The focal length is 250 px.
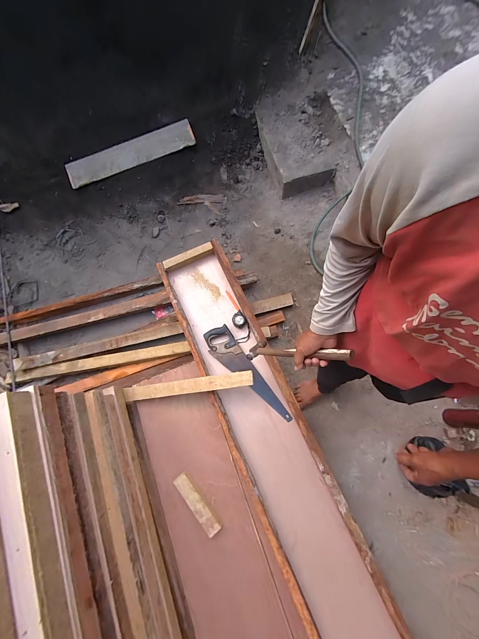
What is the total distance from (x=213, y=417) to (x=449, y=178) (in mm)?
1031

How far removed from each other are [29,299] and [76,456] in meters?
1.148

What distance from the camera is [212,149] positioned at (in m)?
1.521

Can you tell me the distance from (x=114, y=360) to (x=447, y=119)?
4.451ft

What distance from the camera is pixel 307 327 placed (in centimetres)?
129.2

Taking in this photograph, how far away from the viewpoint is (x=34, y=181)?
5.097ft

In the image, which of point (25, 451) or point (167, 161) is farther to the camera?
point (167, 161)

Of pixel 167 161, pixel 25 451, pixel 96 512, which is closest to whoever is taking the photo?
pixel 25 451

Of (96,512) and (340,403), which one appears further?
(340,403)

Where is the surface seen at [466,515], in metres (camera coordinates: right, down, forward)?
(0.960, 0.828, 1.050)

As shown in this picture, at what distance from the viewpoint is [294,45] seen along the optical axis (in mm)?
1557

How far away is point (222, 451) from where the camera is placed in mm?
1003

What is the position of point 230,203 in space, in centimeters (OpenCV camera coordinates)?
(-5.6, -71.2, 152.1)

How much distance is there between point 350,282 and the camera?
0.467m

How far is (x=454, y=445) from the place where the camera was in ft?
3.630

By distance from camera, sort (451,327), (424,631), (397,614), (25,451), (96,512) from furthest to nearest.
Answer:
(424,631) → (397,614) → (96,512) → (25,451) → (451,327)

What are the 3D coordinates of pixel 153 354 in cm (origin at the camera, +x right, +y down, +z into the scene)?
(-42.9, 17.3, 123.5)

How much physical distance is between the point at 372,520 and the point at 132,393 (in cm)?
115.1

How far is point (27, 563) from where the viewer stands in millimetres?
493

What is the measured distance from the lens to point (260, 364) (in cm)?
104.8

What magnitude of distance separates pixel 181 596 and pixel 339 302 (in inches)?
47.10

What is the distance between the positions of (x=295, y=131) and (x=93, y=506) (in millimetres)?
1953

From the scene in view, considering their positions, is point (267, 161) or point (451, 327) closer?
point (451, 327)
